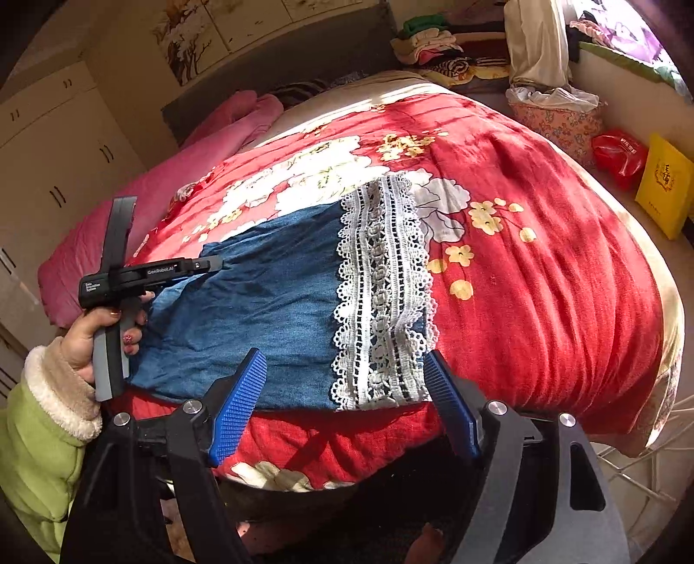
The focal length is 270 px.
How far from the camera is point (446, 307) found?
174 mm

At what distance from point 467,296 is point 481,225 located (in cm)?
7.8

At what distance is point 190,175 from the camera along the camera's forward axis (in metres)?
0.747

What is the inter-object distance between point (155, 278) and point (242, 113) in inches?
59.51

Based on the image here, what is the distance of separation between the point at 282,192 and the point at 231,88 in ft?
6.835

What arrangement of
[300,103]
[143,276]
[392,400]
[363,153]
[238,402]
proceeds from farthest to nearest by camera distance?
[300,103] > [363,153] > [143,276] > [392,400] > [238,402]

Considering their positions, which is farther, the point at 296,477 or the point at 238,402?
the point at 296,477

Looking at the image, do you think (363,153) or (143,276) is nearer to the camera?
(143,276)

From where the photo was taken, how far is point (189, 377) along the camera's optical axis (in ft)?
0.693

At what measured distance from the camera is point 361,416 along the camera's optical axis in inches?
6.44

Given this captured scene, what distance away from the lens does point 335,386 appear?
16.1cm

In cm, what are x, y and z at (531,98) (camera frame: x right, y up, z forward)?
(92.4, 92.6, 81.2)

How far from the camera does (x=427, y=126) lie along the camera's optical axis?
38.9 centimetres

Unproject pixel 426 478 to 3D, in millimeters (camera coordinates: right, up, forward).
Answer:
(51, -120, 128)

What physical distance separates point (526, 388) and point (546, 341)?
0.034 meters

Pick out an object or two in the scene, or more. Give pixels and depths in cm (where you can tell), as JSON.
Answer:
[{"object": "lace hem", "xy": [382, 286]}, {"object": "red floral blanket", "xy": [542, 260], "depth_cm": 16.5}, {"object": "red bag", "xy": [620, 156]}]

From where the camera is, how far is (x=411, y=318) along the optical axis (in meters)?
0.163

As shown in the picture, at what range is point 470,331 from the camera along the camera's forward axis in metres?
0.159
